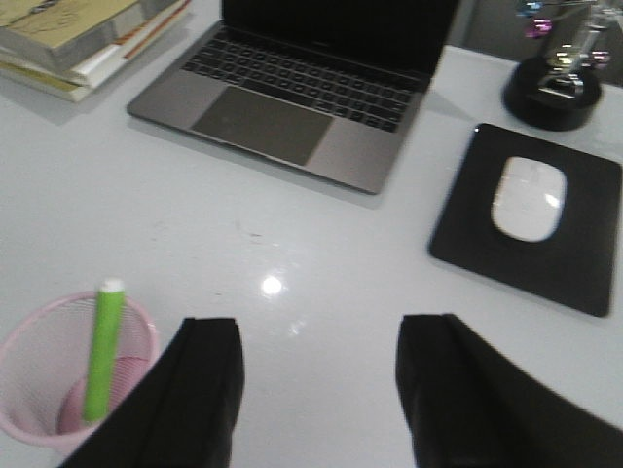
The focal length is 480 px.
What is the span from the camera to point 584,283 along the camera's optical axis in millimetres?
432

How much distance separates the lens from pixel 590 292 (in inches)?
16.80

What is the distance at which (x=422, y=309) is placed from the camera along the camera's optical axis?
0.412 metres

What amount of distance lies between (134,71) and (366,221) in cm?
35.3

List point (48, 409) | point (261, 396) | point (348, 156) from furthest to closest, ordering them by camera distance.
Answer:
point (348, 156)
point (261, 396)
point (48, 409)

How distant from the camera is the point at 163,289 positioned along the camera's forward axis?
16.22 inches

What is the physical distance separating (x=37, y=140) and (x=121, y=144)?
0.088 meters

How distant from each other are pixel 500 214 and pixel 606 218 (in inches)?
4.65

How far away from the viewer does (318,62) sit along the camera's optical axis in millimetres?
607

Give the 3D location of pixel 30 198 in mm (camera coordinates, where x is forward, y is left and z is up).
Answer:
(467, 268, 24)

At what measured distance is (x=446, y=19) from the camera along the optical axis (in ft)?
1.809

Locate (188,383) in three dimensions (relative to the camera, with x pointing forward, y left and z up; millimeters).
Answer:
(87, 22, -29)

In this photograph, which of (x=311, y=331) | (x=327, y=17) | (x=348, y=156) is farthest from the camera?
(x=327, y=17)

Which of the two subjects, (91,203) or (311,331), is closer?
(311,331)

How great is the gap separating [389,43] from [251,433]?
0.467 metres

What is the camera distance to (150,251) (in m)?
0.435

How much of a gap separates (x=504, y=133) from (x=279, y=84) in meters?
0.268

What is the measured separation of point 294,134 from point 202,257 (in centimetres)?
17.7

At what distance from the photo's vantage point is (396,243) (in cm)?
45.2

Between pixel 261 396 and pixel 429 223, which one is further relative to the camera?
pixel 429 223

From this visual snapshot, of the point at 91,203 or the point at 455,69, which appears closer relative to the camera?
the point at 91,203

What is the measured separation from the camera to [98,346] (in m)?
0.267

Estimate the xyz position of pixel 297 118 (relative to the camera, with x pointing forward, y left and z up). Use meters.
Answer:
(0.541, 0.012, 0.118)
